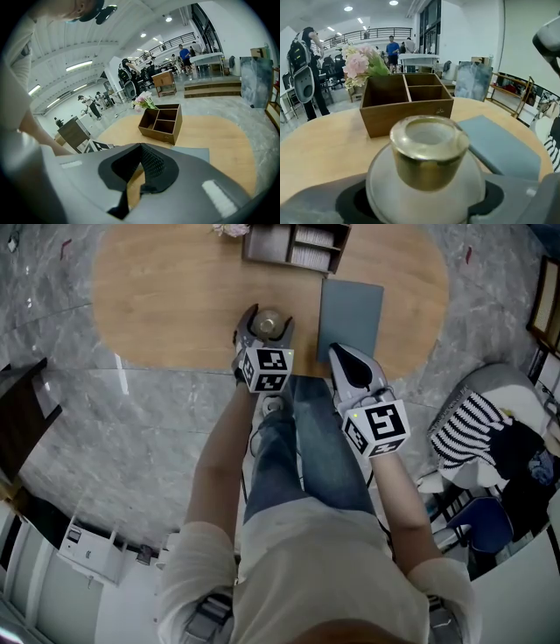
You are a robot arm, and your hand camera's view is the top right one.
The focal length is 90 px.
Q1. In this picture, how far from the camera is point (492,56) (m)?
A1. around 1.370 metres

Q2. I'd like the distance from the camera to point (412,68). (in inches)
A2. around 141.4 inches

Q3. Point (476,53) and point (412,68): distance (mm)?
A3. around 2505 millimetres

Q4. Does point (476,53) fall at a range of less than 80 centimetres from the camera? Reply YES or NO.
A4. NO

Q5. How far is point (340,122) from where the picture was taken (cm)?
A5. around 22.5 centimetres

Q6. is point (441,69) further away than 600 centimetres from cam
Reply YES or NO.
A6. NO

